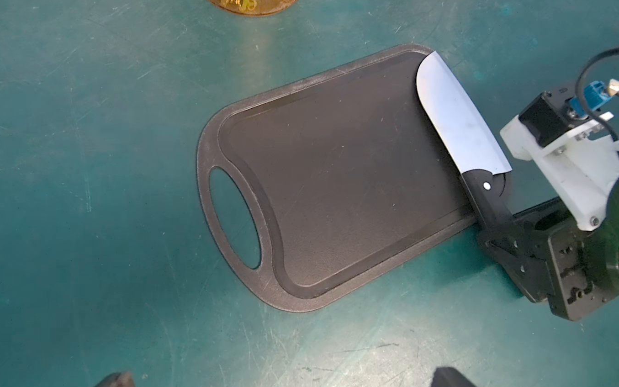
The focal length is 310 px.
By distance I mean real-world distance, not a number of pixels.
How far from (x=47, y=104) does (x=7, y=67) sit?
54mm

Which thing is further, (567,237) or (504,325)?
(504,325)

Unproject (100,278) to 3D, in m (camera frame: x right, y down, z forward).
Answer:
(-0.174, 0.066, 0.240)

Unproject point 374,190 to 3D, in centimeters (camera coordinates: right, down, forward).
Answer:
(6.3, -0.2, 31.1)

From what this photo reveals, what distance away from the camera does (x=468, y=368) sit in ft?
0.937

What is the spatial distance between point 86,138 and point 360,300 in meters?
0.285

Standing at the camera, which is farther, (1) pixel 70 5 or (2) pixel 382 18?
(2) pixel 382 18

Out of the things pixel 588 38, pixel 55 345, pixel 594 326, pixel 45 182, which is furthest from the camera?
pixel 588 38

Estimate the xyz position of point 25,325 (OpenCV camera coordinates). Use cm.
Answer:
(-22.2, 9.6, 22.1)

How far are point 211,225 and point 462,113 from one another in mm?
284

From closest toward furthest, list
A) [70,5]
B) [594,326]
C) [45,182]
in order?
1. [45,182]
2. [70,5]
3. [594,326]

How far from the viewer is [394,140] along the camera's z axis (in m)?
0.331

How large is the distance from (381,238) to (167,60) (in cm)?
27.1

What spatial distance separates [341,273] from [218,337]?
0.118 meters

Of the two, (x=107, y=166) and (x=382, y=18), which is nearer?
(x=107, y=166)

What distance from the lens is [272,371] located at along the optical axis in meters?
0.251

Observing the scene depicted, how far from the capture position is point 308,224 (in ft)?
0.945

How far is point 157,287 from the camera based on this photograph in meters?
0.248

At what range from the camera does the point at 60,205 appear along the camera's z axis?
24.7 centimetres

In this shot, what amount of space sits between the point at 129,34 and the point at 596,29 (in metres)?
0.579

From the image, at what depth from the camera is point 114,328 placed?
234 millimetres

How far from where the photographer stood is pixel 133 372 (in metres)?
0.229

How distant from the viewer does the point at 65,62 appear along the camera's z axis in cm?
28.0
